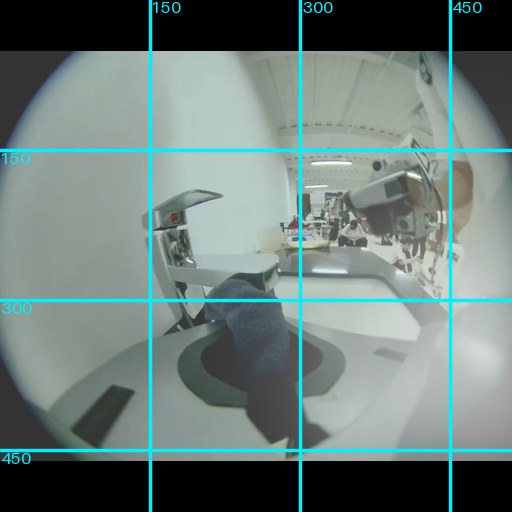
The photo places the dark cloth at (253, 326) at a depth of 63 mm.
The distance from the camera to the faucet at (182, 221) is 118 mm.
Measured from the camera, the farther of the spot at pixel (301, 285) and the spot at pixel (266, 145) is the spot at pixel (266, 145).
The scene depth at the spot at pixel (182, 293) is 122 mm.
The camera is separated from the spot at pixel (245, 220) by 494 mm.
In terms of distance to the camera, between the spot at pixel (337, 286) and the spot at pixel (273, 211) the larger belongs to the spot at pixel (273, 211).
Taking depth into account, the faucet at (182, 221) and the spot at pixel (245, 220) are 396 mm apart.
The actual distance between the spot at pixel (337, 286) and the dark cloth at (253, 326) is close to 273 mm.
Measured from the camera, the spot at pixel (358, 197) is 110 mm away.
